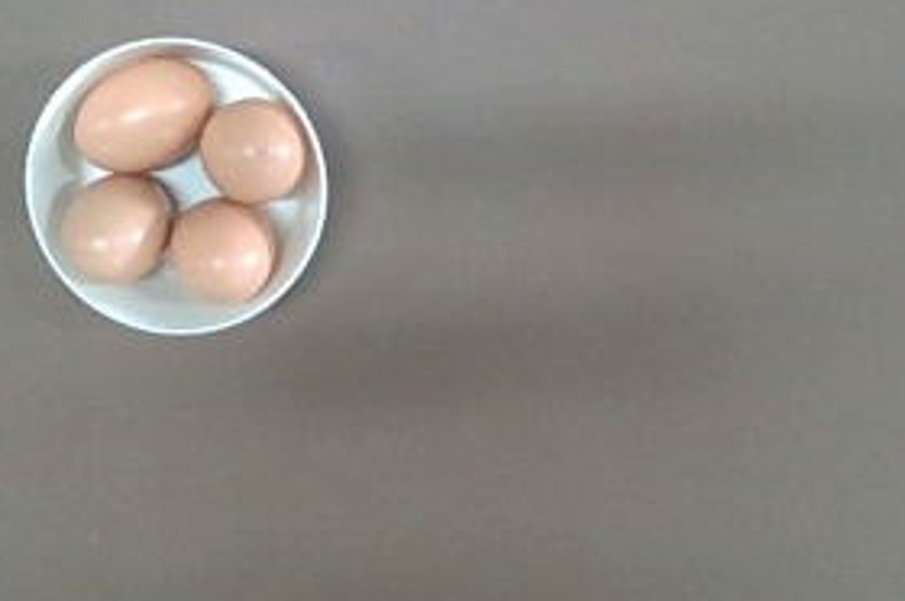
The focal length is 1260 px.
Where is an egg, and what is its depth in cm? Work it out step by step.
Position in the image: (137, 121)
Edges: (74, 139), (212, 93)
Apparent size = √((212 - 74)² + (139 - 93)²) = 145 px
True size ≈ 5.7 cm
Distance = focal length × true size / apparent size = 1260 × 5.7 / 145 = 49.5 cm
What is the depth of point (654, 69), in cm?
52.4
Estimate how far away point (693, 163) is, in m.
0.531
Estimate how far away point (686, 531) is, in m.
0.562
